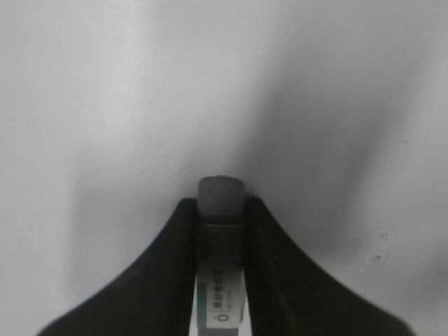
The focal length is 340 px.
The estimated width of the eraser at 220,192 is 0.015 meters.
